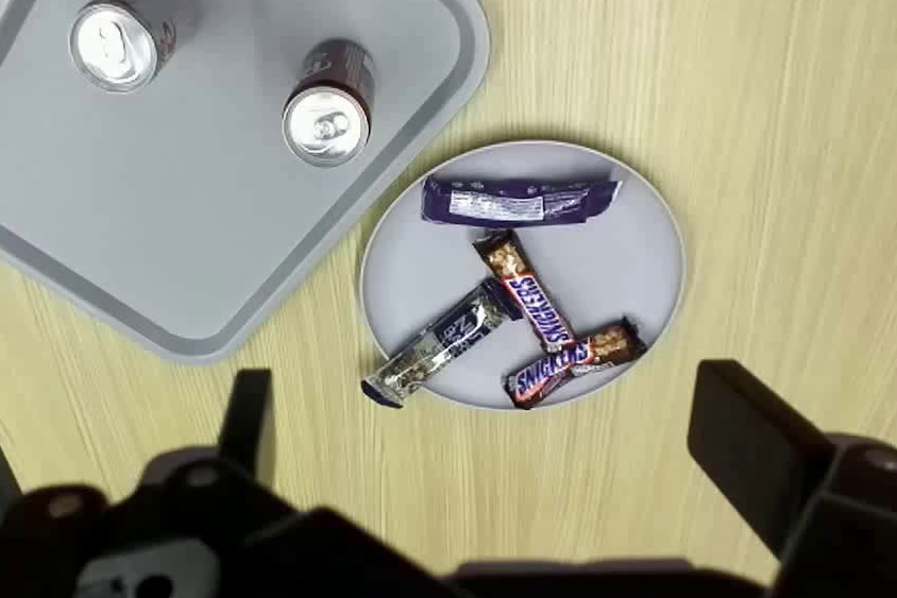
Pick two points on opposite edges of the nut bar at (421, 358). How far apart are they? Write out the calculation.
Real span ≈ 15.4 cm
Opposite edges: (370, 397), (507, 295)
Span in the image = sqrt((507 - 370)^2 + (397 - 295)^2) = 171 px
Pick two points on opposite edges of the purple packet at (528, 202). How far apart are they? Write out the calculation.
Real span ≈ 14.3 cm
Opposite edges: (422, 200), (609, 205)
Span in the image = sqrt((609 - 422)^2 + (205 - 200)^2) = 187 px
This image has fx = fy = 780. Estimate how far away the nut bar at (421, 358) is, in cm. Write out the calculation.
Distance = focal length * real span / span in the image = 780 * 15.4 / 171 = 70.2 cm
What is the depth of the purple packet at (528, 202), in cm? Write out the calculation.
Distance = focal length * real span / span in the image = 780 * 14.3 / 187 = 59.6 cm
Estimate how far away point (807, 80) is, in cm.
55.2
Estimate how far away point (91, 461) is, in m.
0.83
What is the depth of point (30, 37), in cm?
57.7
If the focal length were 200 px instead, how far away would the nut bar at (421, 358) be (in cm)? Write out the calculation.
Distance = focal length * real span / span in the image = 200 * 15.4 / 171 = 18.0 cm
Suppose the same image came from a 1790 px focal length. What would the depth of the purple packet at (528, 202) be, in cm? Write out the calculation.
Distance = focal length * real span / span in the image = 1790 * 14.3 / 187 = 136.9 cm
